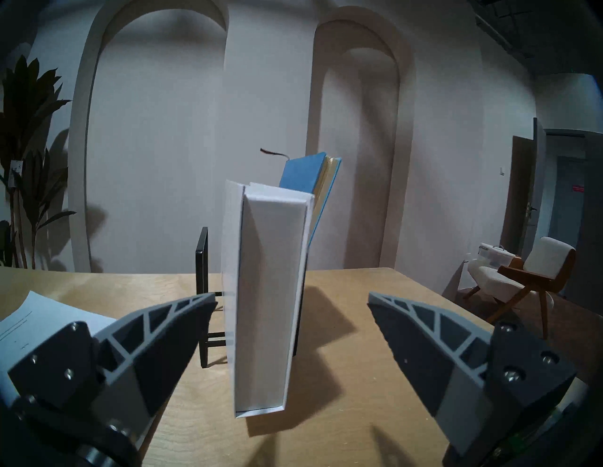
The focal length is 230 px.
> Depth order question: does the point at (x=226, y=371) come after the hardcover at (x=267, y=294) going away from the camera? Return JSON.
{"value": true}
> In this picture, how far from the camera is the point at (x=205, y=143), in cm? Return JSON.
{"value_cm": 132}
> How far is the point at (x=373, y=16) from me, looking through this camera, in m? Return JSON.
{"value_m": 1.31}
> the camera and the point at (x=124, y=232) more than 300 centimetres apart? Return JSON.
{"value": false}
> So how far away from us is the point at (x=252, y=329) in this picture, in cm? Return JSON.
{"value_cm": 14}
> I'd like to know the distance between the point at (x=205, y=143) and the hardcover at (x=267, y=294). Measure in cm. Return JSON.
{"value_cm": 141}
